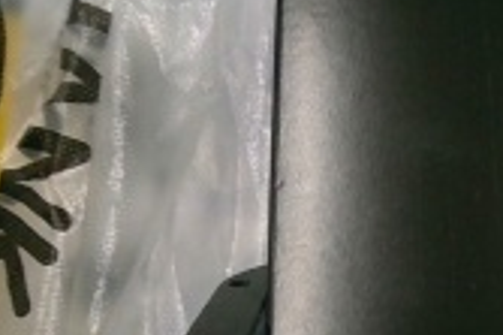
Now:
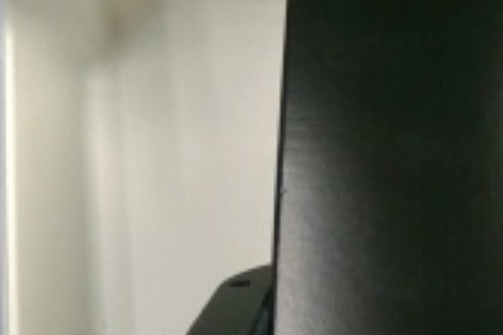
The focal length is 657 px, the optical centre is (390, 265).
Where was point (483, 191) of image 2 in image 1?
moved
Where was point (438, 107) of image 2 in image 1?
moved
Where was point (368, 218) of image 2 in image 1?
moved
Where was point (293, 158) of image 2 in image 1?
moved
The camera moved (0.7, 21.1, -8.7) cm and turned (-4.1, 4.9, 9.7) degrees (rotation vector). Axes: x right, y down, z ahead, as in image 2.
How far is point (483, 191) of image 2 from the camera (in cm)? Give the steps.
Same point in image 1: it moved, so can't triangulate
Depth ≈ 9.2 cm
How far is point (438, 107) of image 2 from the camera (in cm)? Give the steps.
Same point in image 1: it moved, so can't triangulate
Depth ≈ 9.6 cm
